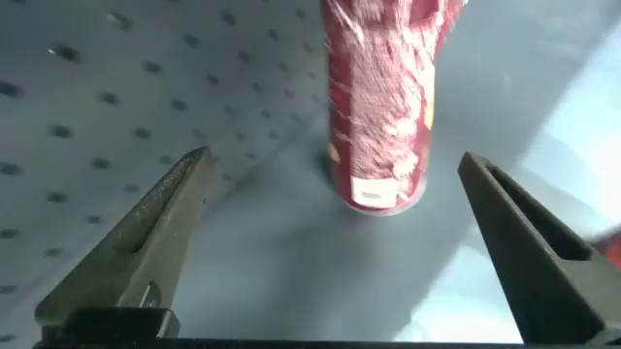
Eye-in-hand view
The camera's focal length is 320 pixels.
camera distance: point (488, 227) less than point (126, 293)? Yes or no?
no
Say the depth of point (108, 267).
0.074 metres
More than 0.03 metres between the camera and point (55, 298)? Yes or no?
yes
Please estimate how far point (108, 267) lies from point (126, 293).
0.010 metres
